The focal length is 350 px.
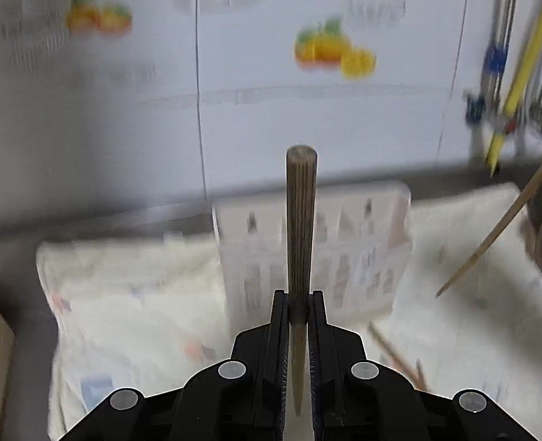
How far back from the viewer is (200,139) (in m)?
0.359

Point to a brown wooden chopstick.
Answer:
[300, 231]

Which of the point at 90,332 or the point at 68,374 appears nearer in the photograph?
the point at 68,374

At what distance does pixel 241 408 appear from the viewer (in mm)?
70

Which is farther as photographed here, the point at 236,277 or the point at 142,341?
the point at 142,341

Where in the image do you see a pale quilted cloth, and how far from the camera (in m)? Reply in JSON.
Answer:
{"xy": [494, 328], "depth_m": 0.359}

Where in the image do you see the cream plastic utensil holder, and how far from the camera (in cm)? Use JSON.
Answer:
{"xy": [341, 255], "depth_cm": 29.8}

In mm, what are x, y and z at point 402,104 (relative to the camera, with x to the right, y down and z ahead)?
(164, -147, 401)

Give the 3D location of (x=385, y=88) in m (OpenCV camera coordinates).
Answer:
(0.136, -0.159, 0.382)

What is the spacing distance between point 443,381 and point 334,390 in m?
0.319

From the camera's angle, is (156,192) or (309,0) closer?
(309,0)

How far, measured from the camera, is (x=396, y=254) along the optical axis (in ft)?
1.072

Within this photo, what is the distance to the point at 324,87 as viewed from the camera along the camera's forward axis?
1.189 ft

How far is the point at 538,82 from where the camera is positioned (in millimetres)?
404

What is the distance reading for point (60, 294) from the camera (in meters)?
0.350

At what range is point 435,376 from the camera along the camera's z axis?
0.316m

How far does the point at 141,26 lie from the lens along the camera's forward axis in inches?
10.77

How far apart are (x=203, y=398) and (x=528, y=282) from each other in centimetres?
53.4

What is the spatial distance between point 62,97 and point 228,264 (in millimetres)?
232

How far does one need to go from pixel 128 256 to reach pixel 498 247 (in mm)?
540
